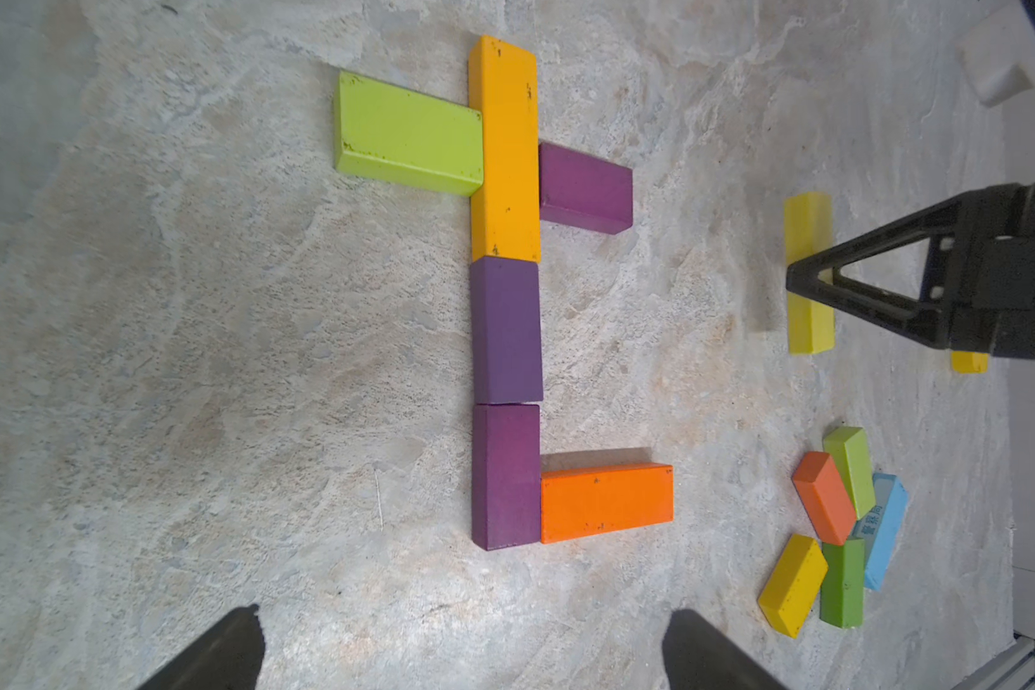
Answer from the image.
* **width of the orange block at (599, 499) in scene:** 3.0 cm
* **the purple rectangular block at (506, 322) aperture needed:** 3.1 cm
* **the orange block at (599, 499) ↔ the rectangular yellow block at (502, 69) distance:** 19.0 cm
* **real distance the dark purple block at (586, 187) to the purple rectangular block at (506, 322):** 7.9 cm
